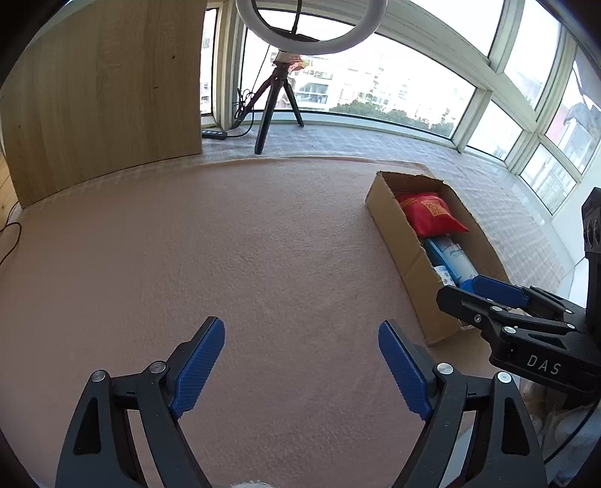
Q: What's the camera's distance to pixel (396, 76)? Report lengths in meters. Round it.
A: I'd say 0.50 m.
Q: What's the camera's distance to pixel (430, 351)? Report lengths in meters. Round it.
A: I'd say 0.24 m.
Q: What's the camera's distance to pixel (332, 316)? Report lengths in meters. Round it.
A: I'd say 0.25 m.
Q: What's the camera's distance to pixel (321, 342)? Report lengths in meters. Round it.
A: I'd say 0.23 m.
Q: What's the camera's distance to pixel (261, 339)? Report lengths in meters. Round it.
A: I'd say 0.22 m.
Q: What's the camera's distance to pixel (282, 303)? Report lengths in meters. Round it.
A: I'd say 0.25 m.
